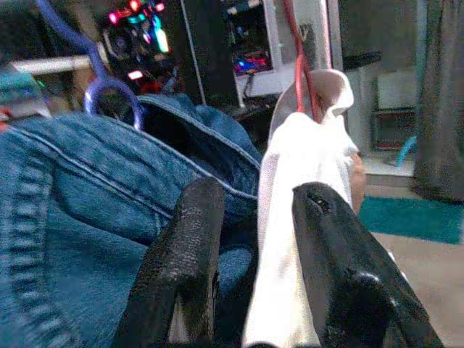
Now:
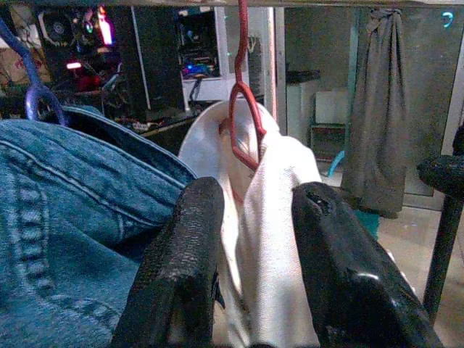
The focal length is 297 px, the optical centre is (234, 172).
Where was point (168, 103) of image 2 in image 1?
[223, 100]
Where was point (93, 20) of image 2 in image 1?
[150, 30]
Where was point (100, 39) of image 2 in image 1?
[157, 47]
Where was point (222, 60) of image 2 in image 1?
[274, 53]
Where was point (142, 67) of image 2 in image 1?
[196, 68]
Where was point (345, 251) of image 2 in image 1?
on the gripper
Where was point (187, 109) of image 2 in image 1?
[241, 105]
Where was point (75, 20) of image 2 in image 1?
[134, 33]
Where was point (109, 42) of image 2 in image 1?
[166, 49]
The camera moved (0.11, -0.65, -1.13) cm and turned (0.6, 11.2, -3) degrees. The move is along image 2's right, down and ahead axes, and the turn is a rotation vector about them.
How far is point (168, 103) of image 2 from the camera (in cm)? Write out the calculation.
Match in image 1: (223, 100)
Lens distortion: small
With the camera's turn undone = (223, 100) rotated by (-0.6, -11.2, 3) degrees = (168, 99)
Disparity in y = 99 - 103 = -4 px, too small to triangulate
Estimated depth ~ 97.2 cm
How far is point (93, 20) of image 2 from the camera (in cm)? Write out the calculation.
Match in image 1: (150, 30)
Lens distortion: small
With the camera's turn undone = (150, 30) rotated by (-0.6, -11.2, 3) degrees = (92, 17)
Disparity in y = 17 - 20 = -3 px, too small to triangulate
Estimated depth ~ 98.2 cm
